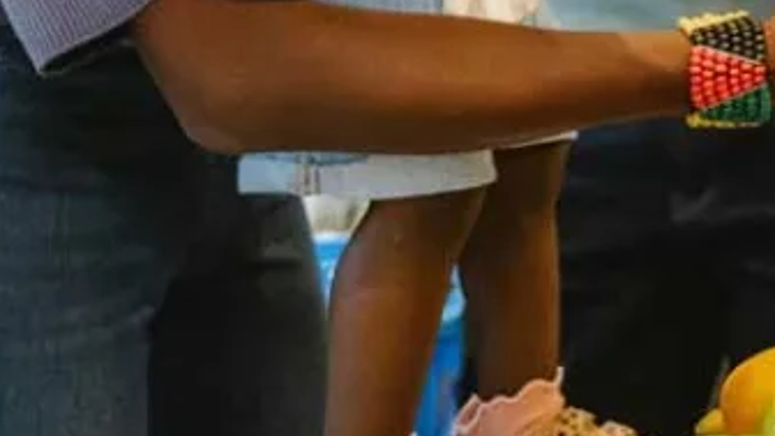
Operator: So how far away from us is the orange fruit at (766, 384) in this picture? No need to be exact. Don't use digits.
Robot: One hundred eighty-one centimetres
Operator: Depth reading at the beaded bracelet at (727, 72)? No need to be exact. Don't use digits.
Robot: One hundred seventy-five centimetres
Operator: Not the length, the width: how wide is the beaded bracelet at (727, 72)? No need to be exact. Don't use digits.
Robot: Five centimetres
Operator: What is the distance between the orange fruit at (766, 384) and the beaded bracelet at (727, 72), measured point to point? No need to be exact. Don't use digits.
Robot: Twenty centimetres
